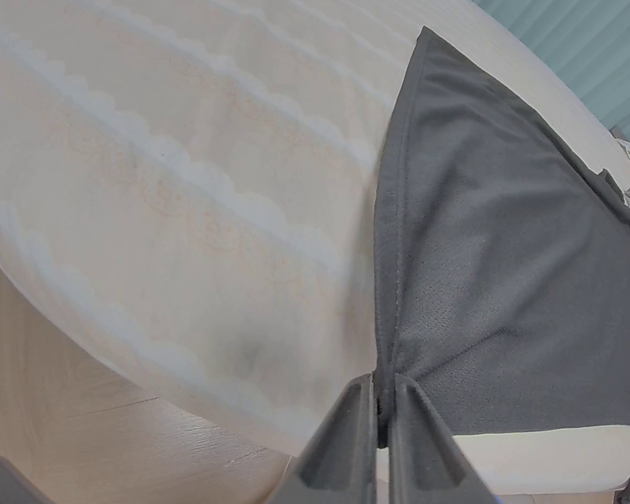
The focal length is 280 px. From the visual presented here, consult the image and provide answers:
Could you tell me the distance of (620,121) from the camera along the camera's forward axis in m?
0.913

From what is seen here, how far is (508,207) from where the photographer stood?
7.41 inches

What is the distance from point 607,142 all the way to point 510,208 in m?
1.088

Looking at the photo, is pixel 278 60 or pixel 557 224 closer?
pixel 278 60

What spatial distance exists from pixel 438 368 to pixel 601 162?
0.764 metres

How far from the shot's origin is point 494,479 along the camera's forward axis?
11.4 cm

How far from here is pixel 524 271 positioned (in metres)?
0.164

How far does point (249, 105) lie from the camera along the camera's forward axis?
15.8 centimetres

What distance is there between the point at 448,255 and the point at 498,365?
72 mm

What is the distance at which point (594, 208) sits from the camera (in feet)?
0.863

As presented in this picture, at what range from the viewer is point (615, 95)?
81.9 centimetres

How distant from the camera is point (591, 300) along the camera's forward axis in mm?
179

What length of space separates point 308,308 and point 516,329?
13.1 centimetres

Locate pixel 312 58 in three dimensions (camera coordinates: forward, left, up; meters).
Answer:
(0.196, 0.009, 0.153)

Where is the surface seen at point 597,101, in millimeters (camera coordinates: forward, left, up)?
(915, -1544, 862)

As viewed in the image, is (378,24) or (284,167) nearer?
(284,167)

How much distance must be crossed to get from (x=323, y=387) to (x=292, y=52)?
22.8cm

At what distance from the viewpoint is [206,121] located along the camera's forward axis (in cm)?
14.4

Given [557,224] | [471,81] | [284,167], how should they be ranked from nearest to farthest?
1. [284,167]
2. [557,224]
3. [471,81]

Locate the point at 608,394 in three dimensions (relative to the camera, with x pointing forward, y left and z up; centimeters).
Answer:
(14.1, -24.5, -13.4)

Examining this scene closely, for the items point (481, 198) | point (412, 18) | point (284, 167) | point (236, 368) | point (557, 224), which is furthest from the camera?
point (412, 18)
